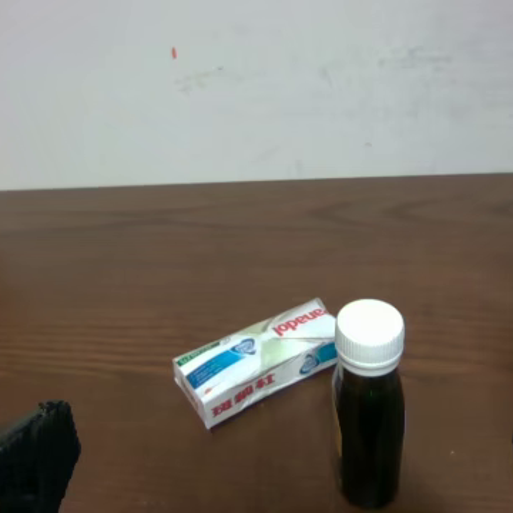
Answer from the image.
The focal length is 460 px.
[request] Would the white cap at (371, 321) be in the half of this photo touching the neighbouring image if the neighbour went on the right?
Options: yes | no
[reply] yes
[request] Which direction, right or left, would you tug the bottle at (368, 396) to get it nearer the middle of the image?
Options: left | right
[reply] left
